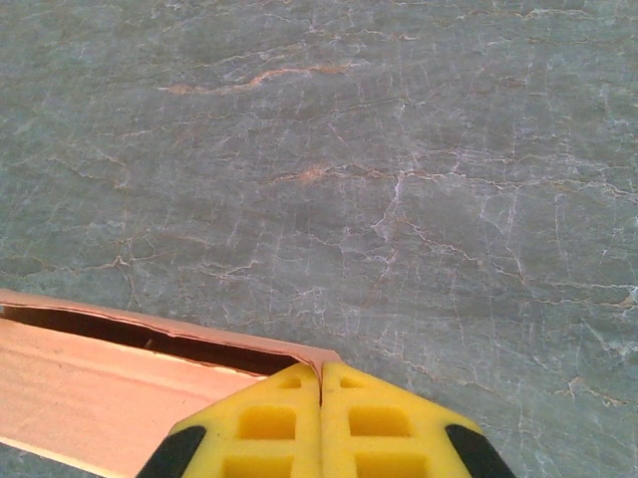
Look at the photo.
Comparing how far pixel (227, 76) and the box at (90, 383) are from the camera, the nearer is the box at (90, 383).
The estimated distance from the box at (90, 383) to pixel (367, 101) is 247 mm.
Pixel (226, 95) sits 328 mm from the camera.
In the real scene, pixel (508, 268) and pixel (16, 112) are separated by 470 mm, point to point.
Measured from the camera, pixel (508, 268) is 215 mm away.
